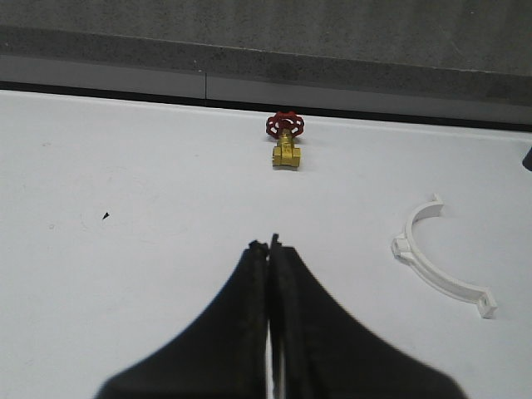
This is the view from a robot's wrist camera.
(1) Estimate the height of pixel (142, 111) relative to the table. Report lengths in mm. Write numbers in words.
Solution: Zero millimetres.
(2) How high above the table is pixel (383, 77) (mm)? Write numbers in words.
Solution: Seventy-one millimetres.
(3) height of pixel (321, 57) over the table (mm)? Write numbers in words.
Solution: Ninety-three millimetres.
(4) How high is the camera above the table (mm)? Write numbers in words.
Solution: Three hundred thirty-four millimetres.
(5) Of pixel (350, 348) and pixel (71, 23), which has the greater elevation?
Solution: Pixel (350, 348).
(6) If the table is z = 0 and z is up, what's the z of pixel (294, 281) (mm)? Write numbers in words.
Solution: Two hundred fifty-one millimetres.
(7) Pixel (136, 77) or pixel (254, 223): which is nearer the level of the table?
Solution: Pixel (254, 223).
